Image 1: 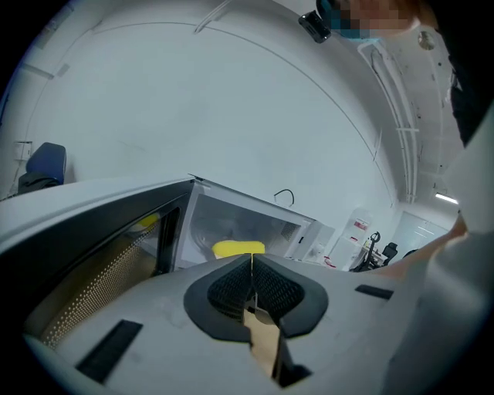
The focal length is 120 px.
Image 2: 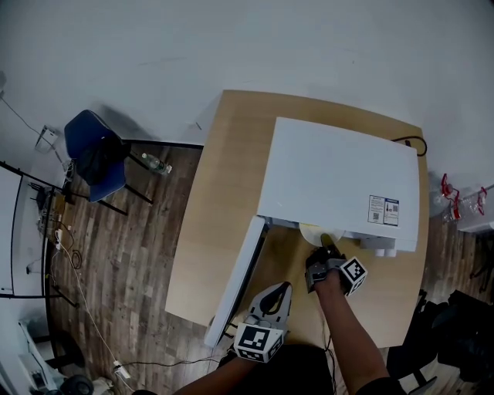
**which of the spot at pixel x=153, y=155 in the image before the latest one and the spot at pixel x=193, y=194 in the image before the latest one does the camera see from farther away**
Of the pair the spot at pixel x=153, y=155 in the image before the latest one and the spot at pixel x=193, y=194 in the image before the latest one, the one farther out is the spot at pixel x=153, y=155 in the image before the latest one.

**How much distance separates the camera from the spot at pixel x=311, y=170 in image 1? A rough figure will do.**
The spot at pixel x=311, y=170 in image 1 appears at a camera distance of 87 cm.

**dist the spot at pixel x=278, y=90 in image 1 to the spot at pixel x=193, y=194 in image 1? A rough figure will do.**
The distance of the spot at pixel x=278, y=90 in image 1 from the spot at pixel x=193, y=194 in image 1 is about 93 cm.

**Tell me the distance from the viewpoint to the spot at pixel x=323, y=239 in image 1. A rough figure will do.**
The camera sees the spot at pixel x=323, y=239 in image 1 at a depth of 29 cm.

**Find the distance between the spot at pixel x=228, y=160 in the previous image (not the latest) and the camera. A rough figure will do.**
The spot at pixel x=228, y=160 in the previous image (not the latest) lies at roughly 68 cm from the camera.

